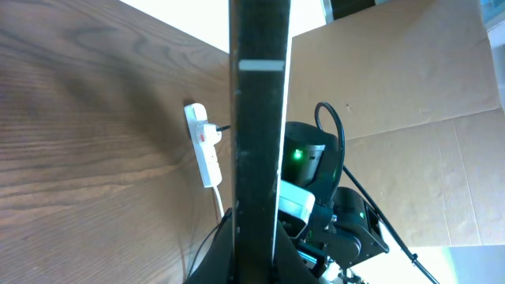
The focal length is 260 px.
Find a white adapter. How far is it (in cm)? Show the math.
Pixel: (206, 135)
Endpoints: (197, 103), (218, 183)
Span in pixels = sqrt((218 - 197)^2 + (183 - 103)^2) = 83 px
Physical span ≈ 20.5 cm
Depth = focal length * physical span / span in pixels = 260 * 20.5 / 83 = 64.2 cm
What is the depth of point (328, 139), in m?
0.26
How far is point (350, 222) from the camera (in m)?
0.26
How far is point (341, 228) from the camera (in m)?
0.26
